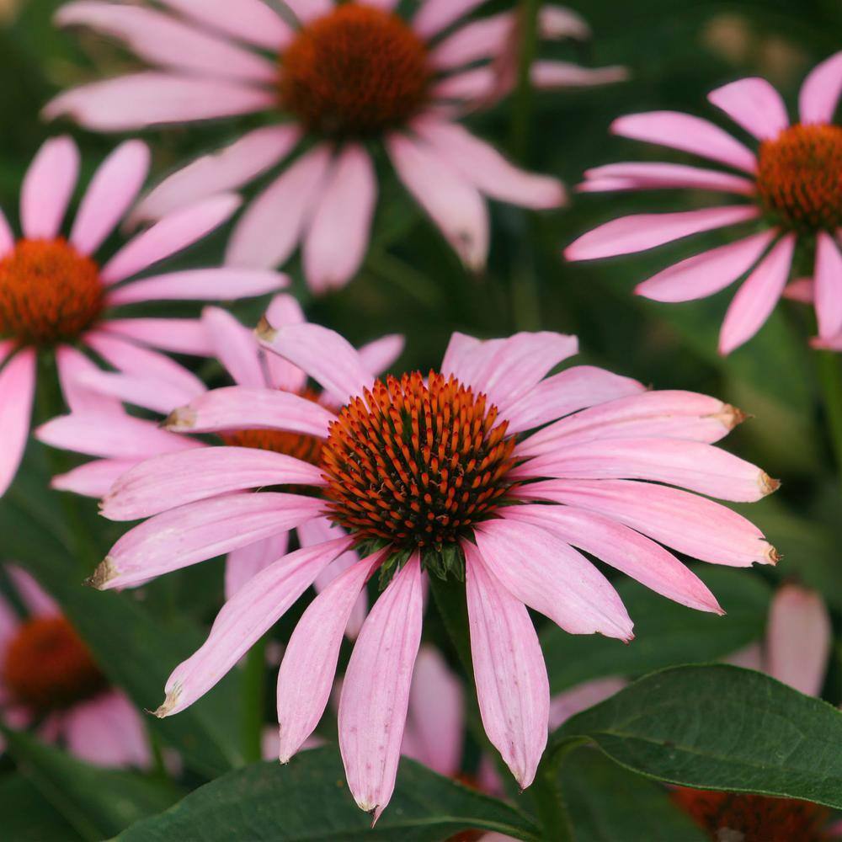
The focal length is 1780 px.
Q: Can you estimate how long the coneflower bloom seen at x=440, y=524 is? (in centimeters)
A: 10.5 cm.
Q: How wide is the reddish orange disc floret seen at x=416, y=460 where the fingers would close on it? (in centimeters)
A: 3.2 cm.
